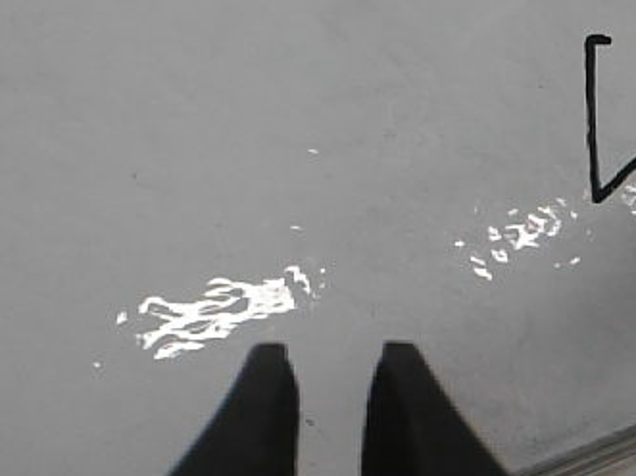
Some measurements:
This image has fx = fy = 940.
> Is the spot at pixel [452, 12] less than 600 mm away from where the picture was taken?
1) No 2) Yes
2) Yes
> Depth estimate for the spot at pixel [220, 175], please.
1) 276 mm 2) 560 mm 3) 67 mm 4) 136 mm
1) 276 mm
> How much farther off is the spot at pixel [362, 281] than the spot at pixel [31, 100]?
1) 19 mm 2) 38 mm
2) 38 mm
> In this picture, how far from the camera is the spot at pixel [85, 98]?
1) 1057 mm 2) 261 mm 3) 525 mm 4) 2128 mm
2) 261 mm
